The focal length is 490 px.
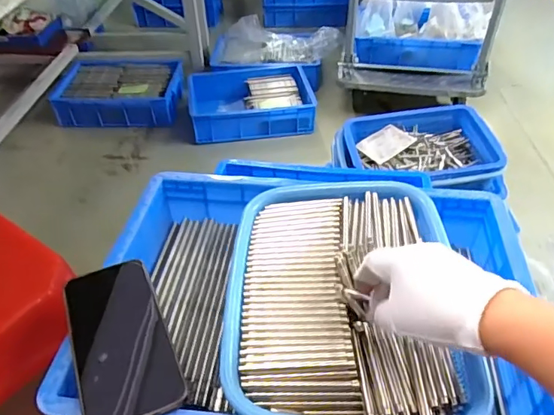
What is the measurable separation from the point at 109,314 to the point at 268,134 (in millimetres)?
1190

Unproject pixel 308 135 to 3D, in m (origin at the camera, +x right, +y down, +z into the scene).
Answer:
(0.100, -0.231, 1.567)

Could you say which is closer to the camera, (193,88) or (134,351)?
(134,351)

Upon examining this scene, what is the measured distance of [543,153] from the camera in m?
1.486

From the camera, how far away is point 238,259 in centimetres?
49.0

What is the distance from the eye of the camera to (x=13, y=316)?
1.653 feet

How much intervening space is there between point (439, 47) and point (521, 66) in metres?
0.582

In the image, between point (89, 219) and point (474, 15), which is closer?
point (89, 219)

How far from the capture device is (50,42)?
1879 mm

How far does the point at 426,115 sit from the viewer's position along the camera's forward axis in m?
1.119

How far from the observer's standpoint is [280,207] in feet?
1.814

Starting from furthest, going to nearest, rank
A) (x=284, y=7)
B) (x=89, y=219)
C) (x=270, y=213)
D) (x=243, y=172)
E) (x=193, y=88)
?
(x=284, y=7)
(x=193, y=88)
(x=89, y=219)
(x=243, y=172)
(x=270, y=213)

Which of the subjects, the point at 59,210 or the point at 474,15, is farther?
the point at 474,15

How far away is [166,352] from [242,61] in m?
1.527

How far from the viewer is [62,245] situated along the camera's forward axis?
1.077 m

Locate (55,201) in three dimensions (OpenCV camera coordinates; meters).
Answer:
(-0.579, -0.015, 1.273)

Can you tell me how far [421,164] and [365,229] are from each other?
1.943 feet

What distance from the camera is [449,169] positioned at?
1.024 metres

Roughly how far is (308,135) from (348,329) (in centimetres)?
119.5

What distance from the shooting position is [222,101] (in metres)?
1.705

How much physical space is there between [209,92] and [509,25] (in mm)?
1333

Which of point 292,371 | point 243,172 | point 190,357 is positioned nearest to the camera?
point 292,371

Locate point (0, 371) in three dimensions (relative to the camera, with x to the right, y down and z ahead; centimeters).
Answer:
(-28.0, 16.6, 49.3)
